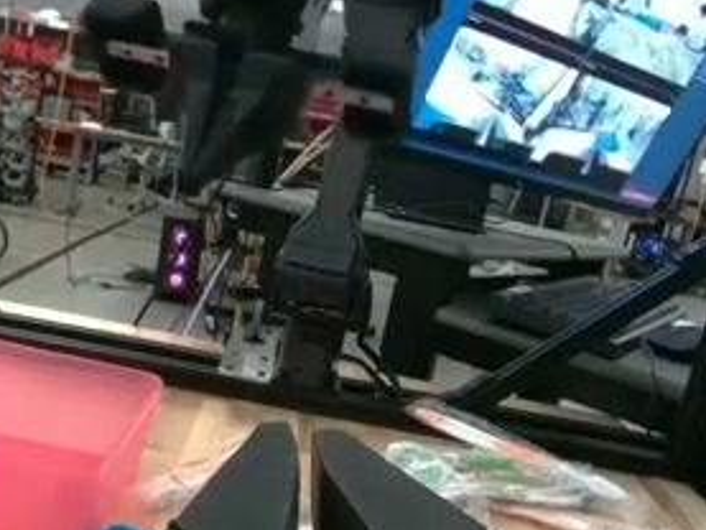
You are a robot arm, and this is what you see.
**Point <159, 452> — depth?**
48.5 cm, roughly.

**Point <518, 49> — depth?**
76.4 cm, roughly.

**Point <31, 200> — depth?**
399.1 cm, roughly.

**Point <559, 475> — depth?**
58.1 cm, roughly.

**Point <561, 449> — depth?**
65.0 cm, roughly.

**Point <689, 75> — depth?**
84.1 cm, roughly.

